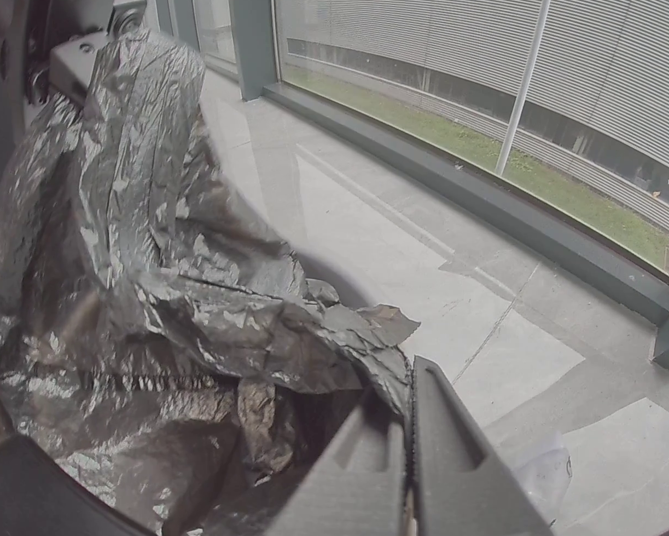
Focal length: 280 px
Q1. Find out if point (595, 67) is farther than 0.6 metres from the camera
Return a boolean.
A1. False

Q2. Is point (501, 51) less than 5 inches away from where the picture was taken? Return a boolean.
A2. False

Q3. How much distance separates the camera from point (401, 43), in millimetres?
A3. 476 millimetres.

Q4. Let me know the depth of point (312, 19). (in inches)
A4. 24.8 inches.

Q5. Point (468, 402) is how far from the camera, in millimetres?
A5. 303 millimetres.

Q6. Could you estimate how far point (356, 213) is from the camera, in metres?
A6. 0.505 metres.

